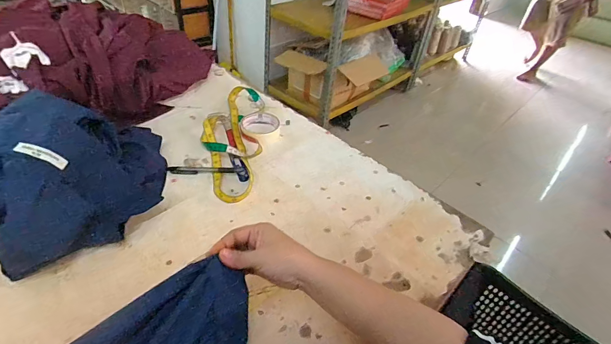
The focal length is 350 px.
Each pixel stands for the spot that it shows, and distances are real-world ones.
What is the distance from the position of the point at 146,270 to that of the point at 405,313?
0.35 m

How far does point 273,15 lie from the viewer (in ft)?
5.97

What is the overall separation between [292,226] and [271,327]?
16.7cm

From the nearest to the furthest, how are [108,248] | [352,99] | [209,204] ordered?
1. [108,248]
2. [209,204]
3. [352,99]

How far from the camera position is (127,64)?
71.1 cm

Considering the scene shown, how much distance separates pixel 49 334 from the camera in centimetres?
41.0

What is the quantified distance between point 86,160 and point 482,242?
61.0 centimetres

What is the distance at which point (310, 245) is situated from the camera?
532 mm

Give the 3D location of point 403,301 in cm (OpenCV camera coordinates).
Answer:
(11.2, 14.7, 39.3)

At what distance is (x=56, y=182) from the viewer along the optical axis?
463mm

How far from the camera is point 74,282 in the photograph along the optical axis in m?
0.46

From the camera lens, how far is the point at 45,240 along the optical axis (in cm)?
45.3

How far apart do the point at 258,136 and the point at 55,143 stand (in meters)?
0.34

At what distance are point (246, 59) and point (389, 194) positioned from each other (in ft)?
5.63

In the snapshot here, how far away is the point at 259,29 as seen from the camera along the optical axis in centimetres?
191.1

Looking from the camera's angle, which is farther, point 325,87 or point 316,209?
point 325,87

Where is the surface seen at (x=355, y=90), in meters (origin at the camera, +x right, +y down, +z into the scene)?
(0.276, -0.446, 1.899)

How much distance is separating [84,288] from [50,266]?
0.06 m

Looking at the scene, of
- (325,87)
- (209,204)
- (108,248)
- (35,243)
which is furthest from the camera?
(325,87)

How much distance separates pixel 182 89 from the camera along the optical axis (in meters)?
0.81

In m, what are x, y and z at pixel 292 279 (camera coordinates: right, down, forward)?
(-0.015, 0.119, 0.384)

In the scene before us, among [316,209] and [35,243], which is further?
[316,209]

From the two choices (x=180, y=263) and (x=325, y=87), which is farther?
(x=325, y=87)
